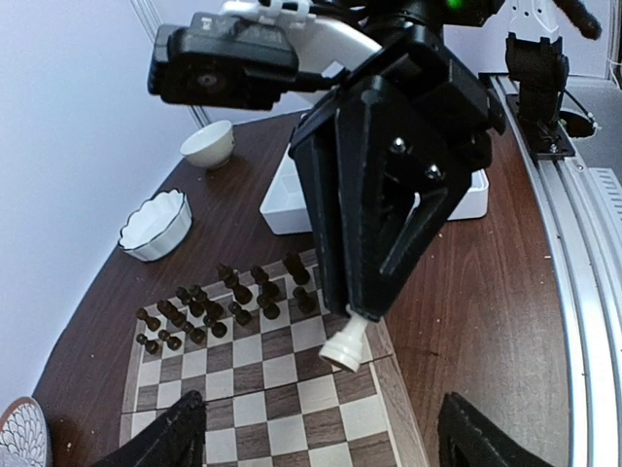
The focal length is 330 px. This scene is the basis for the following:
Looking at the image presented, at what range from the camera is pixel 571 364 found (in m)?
0.203

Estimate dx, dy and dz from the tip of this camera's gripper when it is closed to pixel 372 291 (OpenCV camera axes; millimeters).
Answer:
(18, -36, 23)

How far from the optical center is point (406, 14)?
149 mm

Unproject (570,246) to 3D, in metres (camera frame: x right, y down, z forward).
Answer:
(0.258, 0.004, 0.270)

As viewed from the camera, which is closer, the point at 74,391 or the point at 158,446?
the point at 158,446

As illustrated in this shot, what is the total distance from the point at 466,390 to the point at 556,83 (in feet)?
1.299

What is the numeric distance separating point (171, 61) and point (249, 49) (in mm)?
27

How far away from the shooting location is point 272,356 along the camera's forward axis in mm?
277

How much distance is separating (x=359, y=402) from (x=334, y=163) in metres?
0.180

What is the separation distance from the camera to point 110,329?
1.339 feet

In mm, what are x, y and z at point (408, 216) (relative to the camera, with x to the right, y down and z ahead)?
(40, -12, 145)

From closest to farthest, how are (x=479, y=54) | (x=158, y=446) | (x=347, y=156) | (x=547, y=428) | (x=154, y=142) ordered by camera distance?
(x=158, y=446)
(x=347, y=156)
(x=547, y=428)
(x=479, y=54)
(x=154, y=142)

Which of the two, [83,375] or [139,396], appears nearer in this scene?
[139,396]

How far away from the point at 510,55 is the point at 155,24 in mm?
783

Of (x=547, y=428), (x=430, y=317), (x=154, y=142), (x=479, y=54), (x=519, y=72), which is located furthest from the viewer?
(x=154, y=142)

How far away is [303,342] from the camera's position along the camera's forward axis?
0.278 metres

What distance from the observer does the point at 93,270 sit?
1.780 ft

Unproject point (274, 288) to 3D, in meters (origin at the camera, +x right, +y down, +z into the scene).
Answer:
(-0.046, 0.045, 0.322)

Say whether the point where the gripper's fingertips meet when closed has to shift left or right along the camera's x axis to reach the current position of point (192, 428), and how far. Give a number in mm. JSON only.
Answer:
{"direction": "left", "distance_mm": 39}

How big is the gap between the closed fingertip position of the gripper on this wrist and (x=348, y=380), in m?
0.160

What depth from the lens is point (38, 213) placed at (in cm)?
43.4

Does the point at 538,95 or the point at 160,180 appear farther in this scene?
the point at 160,180

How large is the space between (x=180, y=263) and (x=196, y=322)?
0.153 meters

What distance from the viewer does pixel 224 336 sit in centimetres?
30.8

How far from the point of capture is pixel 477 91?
0.115 metres

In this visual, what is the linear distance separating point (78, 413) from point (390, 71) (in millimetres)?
505

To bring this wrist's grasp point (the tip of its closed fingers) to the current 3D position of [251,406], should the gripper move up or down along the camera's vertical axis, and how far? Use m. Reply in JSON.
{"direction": "down", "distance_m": 0.084}
